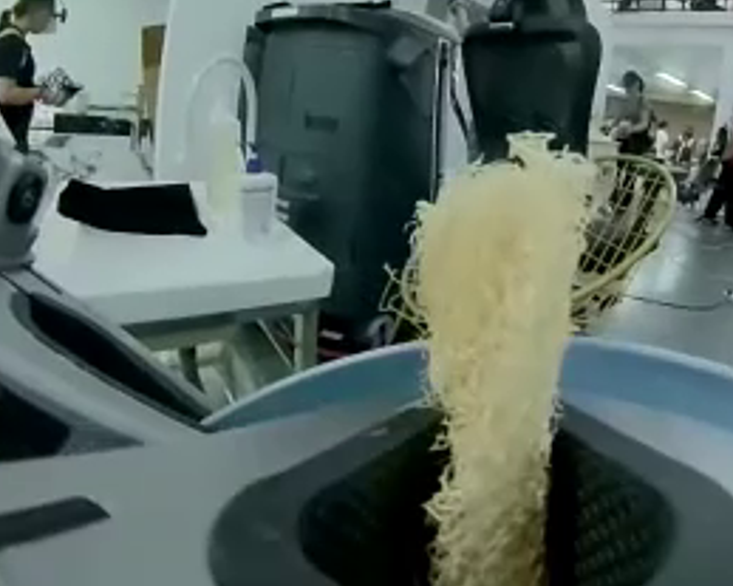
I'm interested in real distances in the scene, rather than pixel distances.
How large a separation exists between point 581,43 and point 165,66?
124.1 cm

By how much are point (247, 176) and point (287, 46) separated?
650 mm

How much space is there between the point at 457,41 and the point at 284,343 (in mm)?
1079

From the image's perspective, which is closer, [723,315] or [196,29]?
[196,29]

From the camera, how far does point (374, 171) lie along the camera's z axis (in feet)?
4.019

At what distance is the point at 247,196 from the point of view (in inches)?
31.45

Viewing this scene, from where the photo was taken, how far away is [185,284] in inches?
25.74

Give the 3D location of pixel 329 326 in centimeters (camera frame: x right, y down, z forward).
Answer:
(-11.4, 10.5, 139.1)

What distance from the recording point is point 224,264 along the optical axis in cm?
74.1

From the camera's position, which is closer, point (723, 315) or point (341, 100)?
point (341, 100)

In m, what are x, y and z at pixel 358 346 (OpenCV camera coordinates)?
(-0.027, 0.164, 1.367)

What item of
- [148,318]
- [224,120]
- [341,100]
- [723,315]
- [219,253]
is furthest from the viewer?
[723,315]

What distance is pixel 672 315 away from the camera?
1690mm

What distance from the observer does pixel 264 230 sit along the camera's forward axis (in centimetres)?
85.5

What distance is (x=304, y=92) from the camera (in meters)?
1.176

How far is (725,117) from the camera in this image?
150.46 inches

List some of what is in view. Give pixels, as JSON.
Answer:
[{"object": "sponge", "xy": [508, 301]}]

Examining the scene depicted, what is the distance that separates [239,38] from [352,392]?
1534 millimetres
